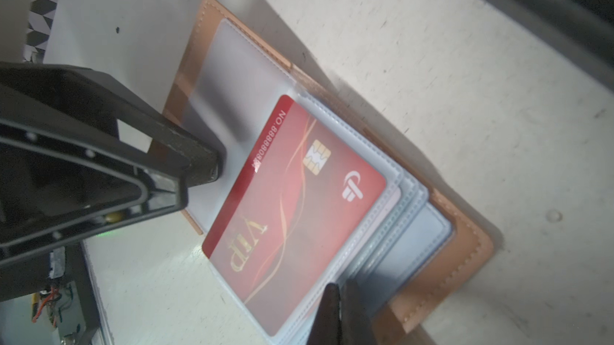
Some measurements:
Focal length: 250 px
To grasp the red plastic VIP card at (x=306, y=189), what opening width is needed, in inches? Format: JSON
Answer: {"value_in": 2.1}
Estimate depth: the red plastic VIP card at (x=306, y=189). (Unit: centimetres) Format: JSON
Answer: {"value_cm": 9.7}
